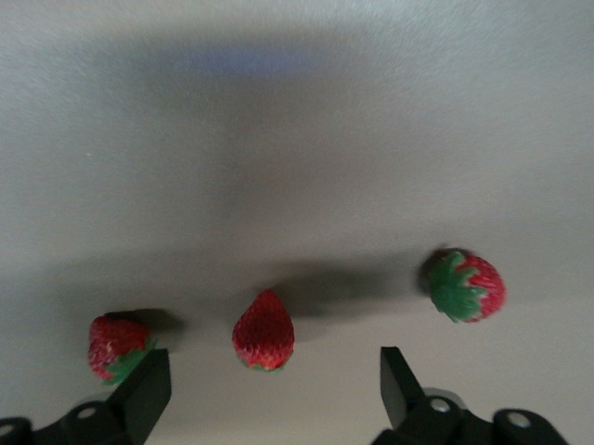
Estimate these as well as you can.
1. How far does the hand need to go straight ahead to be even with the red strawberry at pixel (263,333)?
That'd be 1.1cm.
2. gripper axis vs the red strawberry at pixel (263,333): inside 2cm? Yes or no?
Yes.
